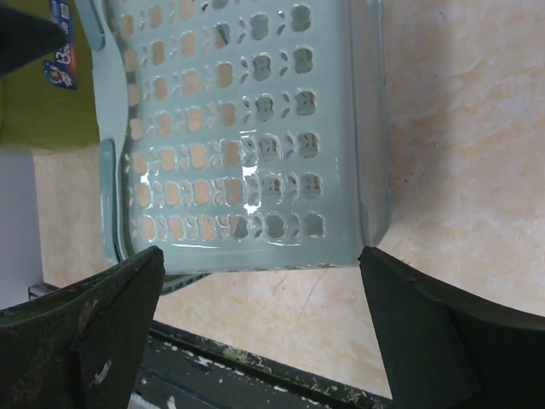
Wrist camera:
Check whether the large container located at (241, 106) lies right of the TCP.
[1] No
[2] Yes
[1]
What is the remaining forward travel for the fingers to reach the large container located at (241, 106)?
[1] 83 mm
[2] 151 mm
[1]
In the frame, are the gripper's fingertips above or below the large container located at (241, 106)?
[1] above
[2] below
[2]
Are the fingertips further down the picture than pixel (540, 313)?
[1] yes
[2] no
[2]
